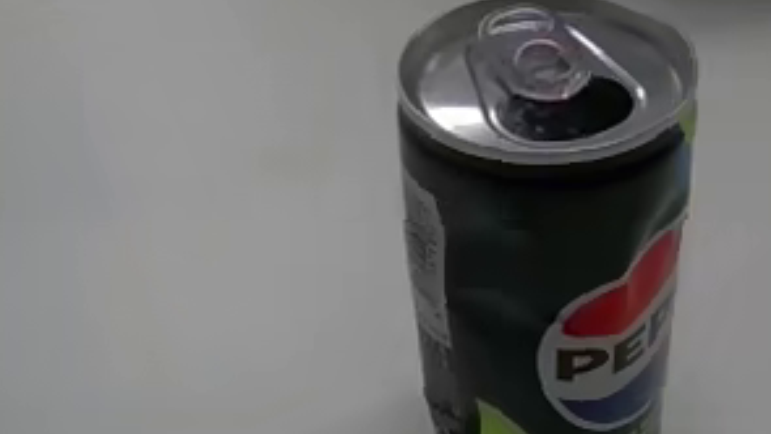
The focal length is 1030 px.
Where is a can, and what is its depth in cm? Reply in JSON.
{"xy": [544, 181], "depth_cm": 16.5}
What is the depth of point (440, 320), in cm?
20.1
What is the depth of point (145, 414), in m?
0.254
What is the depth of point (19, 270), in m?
0.292
